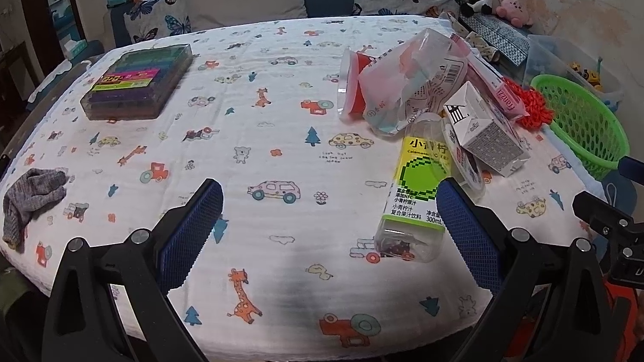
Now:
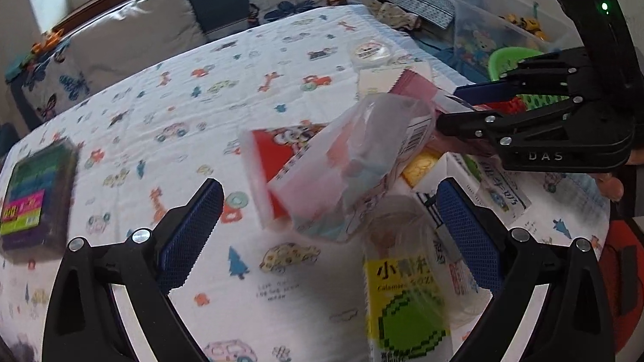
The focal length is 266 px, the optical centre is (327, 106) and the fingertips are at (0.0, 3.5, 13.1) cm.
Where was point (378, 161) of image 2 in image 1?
[427, 67]
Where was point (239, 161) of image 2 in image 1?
[333, 85]
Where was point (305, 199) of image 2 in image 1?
[378, 89]
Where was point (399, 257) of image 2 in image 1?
[427, 139]
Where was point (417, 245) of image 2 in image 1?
[440, 135]
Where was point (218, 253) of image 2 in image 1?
[300, 128]
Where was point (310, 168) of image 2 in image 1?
[389, 65]
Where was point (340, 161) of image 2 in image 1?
[405, 67]
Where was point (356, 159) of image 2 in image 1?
[414, 64]
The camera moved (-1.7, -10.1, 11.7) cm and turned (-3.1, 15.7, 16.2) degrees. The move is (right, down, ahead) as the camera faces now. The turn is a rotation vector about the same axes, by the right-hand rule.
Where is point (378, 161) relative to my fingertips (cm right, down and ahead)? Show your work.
Same point in image 1: (427, 67)
Lens distortion: small
With the camera's turn undone = (427, 67) rotated by (3.1, -15.7, -16.2) degrees = (336, 40)
Parallax in y = 40 - 161 = -121 px
Pixels from centre = 40 - 106 = -66 px
Depth = (focal length * move down - pixels from centre * move ahead) / parallax = (266 * (-10.1) - (-66) * 11.7) / (-121) = (-2686.6 - (-772.2)) / (-121) = -1914.4 / (-121) = 15.8 cm
Right of the camera = (x - centre x) * depth / focal length = (378 - 327) * 15.8 / 266 = 3.0 cm
Down from the camera = (y - centre y) * depth / focal length = (161 - 106) * 15.8 / 266 = 3.3 cm
From the fingertips = (right, down, depth) - fingertips = (3.0, 3.3, 15.8) - (0.0, 3.5, 13.1) = (3.0, -0.2, 2.7) cm
Between the fingers? no
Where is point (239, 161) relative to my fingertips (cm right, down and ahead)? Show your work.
Same point in image 1: (333, 85)
Lens distortion: small
With the camera's turn undone = (333, 85) rotated by (3.1, -15.7, -16.2) degrees = (251, 79)
Parallax in y = 79 - 161 = -82 px
Pixels from centre = 79 - 106 = -27 px
Depth = (focal length * move down - pixels from centre * move ahead) / parallax = (266 * (-10.1) - (-27) * 11.7) / (-82) = (-2686.6 - (-315.9)) / (-82) = -2370.7 / (-82) = 28.9 cm
Right of the camera ≈ -10.0 cm
Down from the camera ≈ 6.2 cm
From the fingertips = (right, down, depth) - fingertips = (-10.0, 6.2, 28.9) - (0.0, 3.5, 13.1) = (-10.0, 2.7, 15.8) cm
Between the fingers? no
